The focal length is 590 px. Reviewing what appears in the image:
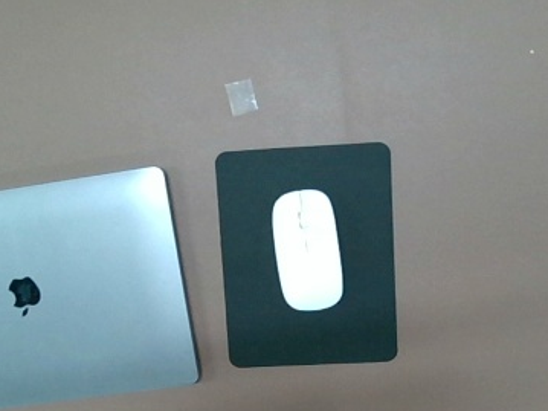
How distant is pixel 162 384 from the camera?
0.558m

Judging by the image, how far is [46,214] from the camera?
562 mm

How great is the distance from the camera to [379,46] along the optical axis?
55.0cm

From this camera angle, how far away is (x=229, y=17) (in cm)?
55.9

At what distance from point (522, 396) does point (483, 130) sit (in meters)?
0.255

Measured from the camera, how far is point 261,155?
1.831 ft

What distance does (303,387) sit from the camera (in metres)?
0.559

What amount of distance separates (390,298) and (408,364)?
0.067m

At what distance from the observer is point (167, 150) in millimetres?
565

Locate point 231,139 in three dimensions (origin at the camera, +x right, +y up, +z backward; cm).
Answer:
(-3.9, 6.0, -56.1)

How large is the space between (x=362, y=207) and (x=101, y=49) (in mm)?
281

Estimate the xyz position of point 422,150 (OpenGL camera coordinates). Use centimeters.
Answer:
(13.6, 5.0, -54.8)

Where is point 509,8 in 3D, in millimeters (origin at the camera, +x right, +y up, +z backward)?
(209, 174, -541)

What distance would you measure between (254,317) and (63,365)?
191 mm

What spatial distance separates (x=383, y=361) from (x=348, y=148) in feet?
0.667

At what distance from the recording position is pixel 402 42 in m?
0.548

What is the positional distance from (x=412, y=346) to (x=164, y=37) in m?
0.369

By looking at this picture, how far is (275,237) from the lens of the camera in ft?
1.825
